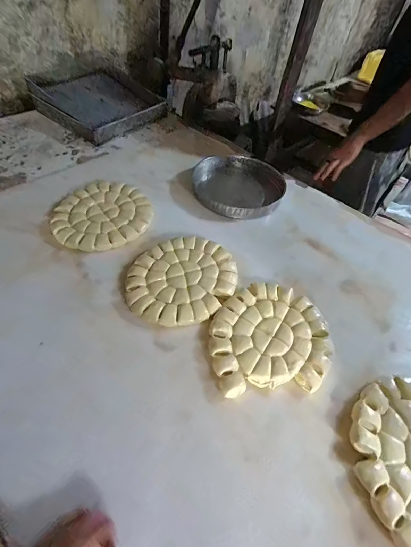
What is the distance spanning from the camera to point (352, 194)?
118.4 cm

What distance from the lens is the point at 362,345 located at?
64.7 centimetres

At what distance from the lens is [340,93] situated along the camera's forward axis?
58.09 inches

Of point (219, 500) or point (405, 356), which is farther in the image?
point (405, 356)

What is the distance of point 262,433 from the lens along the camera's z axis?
50.3 cm

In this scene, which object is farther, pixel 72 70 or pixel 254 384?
pixel 72 70

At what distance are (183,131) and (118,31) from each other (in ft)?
2.48

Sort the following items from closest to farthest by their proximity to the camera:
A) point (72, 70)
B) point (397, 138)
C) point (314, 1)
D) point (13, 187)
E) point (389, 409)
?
point (389, 409)
point (13, 187)
point (397, 138)
point (314, 1)
point (72, 70)

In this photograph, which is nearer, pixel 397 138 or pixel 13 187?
pixel 13 187

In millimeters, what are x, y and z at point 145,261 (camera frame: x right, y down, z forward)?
(-153, -31, 710)

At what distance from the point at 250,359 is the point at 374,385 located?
246 mm

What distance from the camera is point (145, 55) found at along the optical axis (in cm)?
159.0

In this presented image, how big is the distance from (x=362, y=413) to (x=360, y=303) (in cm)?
29.0

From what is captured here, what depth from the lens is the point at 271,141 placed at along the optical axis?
1.69 meters

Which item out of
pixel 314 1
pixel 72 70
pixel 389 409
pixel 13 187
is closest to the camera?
pixel 389 409

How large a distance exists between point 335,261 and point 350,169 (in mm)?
566

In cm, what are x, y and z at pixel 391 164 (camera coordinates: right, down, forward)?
(74.6, -43.8, 111.2)

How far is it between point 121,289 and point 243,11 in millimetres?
2084

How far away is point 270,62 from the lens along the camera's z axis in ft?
6.94

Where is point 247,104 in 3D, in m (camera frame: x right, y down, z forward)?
(0.338, -1.371, 2.241)

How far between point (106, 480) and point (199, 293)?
386 mm

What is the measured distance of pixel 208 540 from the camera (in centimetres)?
41.7

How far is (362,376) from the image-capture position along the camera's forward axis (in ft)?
1.96
